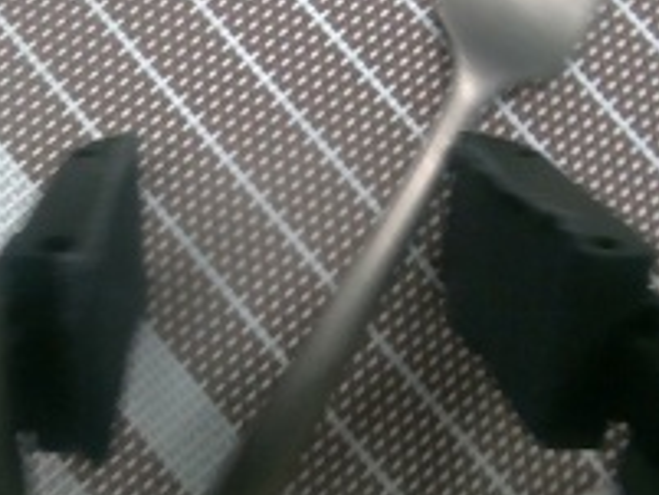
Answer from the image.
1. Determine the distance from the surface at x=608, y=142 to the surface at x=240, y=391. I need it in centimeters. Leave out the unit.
6.8
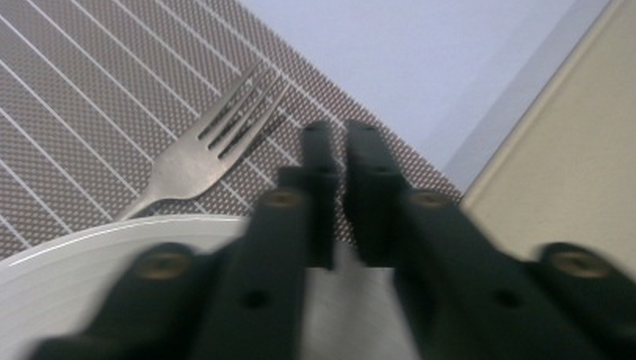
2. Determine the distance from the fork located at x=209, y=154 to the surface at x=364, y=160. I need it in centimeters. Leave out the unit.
6.9
